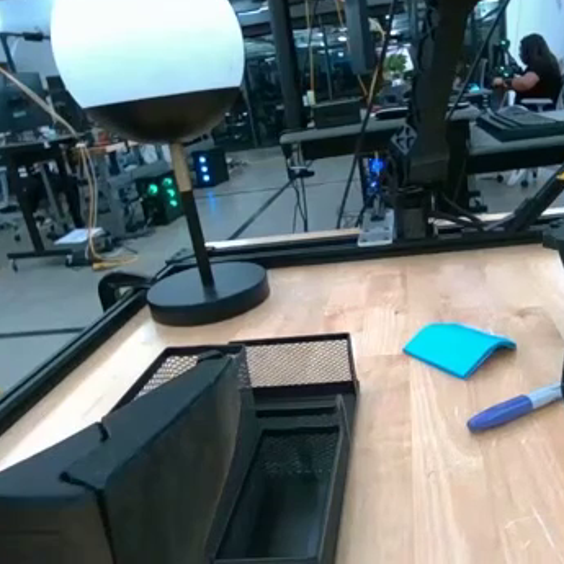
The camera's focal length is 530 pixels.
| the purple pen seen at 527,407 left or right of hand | right |
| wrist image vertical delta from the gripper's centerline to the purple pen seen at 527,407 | down by 16.6 cm |
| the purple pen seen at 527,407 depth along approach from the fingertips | 23.1 cm |
